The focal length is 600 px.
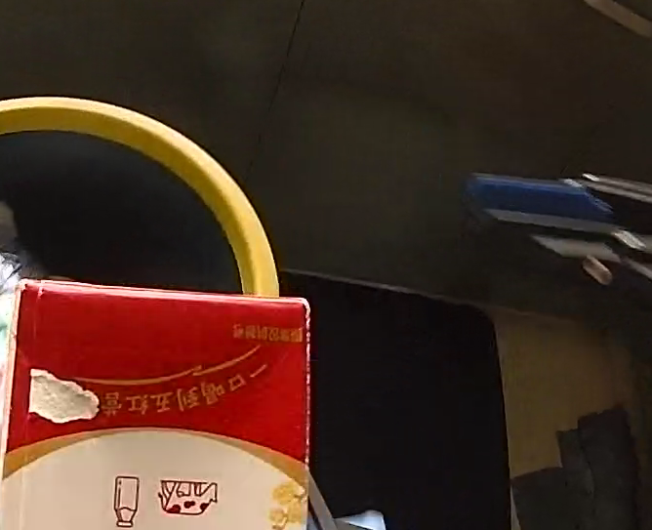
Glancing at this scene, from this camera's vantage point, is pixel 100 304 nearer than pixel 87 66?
Yes

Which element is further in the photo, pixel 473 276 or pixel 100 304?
pixel 473 276

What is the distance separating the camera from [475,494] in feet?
3.24

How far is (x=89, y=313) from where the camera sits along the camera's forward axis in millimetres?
95

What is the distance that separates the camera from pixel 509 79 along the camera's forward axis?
2.150ft

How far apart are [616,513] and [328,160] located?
3.054 ft

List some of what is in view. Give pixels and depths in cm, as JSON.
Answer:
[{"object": "yellow-rimmed bin", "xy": [40, 120], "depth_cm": 29.8}]

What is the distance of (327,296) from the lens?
1075 mm

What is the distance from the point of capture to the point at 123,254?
0.36 meters

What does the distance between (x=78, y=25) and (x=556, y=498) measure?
110.5 centimetres

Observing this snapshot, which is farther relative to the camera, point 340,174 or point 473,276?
point 473,276

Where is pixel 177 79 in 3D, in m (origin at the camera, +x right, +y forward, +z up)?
(-0.155, 0.635, 0.209)

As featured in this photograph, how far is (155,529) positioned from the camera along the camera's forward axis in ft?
0.28

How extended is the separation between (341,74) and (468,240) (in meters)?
0.40

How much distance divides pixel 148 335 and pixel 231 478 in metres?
0.03

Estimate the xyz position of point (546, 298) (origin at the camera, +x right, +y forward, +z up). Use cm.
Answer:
(44.9, 115.6, -5.4)

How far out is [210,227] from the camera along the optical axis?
315 mm

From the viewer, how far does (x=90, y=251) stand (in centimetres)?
36.3
